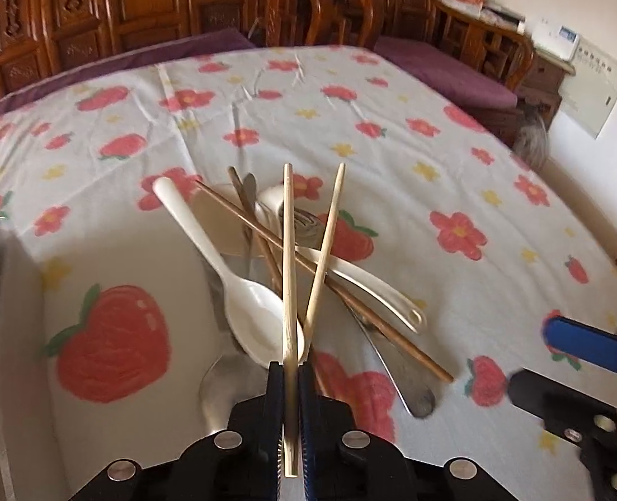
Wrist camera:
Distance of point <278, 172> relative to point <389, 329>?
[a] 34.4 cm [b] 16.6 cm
[b] 16.6 cm
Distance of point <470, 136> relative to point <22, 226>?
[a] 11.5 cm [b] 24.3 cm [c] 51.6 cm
[c] 51.6 cm
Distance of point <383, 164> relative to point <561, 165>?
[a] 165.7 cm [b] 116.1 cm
[a] 165.7 cm
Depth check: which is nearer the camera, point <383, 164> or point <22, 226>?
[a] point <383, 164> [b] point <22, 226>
[b] point <22, 226>
